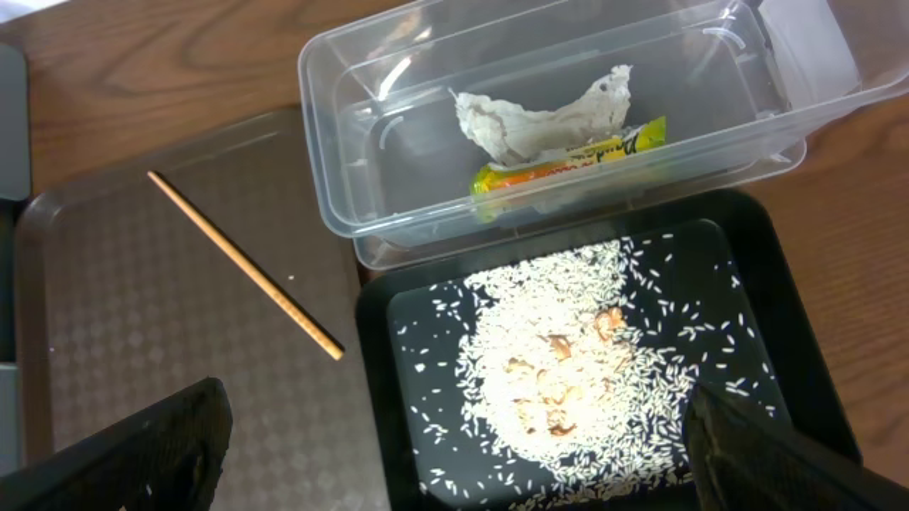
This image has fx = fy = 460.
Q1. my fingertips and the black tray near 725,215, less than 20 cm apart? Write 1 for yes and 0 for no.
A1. 0

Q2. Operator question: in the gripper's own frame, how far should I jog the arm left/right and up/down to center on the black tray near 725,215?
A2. right: 18.6 cm / down: 3.5 cm

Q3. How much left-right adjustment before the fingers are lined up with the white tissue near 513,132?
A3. right: 4.3 cm

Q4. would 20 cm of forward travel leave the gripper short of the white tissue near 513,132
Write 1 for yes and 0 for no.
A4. 1

